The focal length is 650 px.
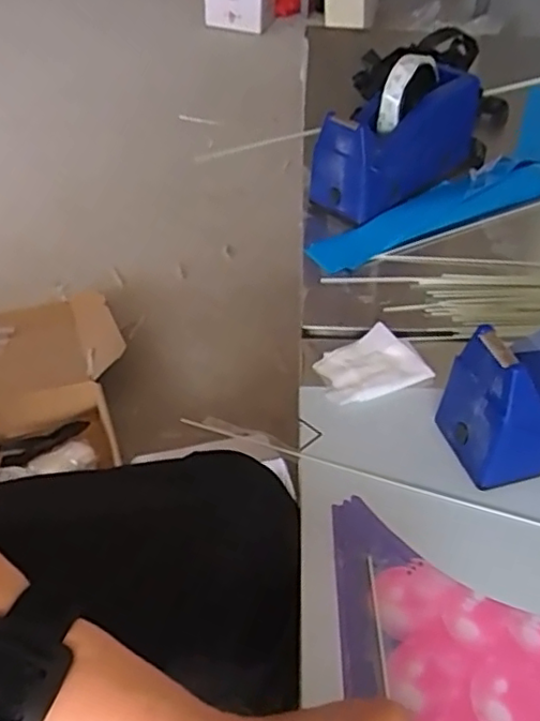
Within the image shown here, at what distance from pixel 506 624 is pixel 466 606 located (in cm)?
2.3

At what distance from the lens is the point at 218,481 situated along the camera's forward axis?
1.309 ft

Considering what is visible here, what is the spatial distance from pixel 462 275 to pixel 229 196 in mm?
1123

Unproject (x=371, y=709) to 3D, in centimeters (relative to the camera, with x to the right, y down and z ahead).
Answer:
(4.2, 14.4, 25.8)

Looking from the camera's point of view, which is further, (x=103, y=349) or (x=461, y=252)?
(x=103, y=349)

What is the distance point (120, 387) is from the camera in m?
1.238

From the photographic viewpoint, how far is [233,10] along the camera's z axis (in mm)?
2500

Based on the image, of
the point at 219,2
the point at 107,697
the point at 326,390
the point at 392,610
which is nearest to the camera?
the point at 107,697

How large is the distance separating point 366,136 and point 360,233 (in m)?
0.087

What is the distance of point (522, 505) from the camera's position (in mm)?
407

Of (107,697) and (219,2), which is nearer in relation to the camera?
(107,697)

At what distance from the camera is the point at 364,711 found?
0.256 m

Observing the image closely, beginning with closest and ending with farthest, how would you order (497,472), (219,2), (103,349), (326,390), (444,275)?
(497,472), (326,390), (444,275), (103,349), (219,2)

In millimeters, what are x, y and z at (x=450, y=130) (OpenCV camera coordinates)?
(191, -242, 691)

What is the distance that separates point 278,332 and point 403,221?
542 mm

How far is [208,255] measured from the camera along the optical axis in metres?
1.464

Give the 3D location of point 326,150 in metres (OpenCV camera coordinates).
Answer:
(0.055, -0.201, 0.639)

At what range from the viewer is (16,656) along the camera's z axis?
0.722 ft

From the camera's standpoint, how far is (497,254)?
61.8 centimetres

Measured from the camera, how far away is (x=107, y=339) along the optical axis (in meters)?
1.134

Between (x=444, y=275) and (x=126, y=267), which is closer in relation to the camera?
(x=444, y=275)

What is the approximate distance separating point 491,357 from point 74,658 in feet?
0.898

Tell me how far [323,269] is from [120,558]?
0.336 meters
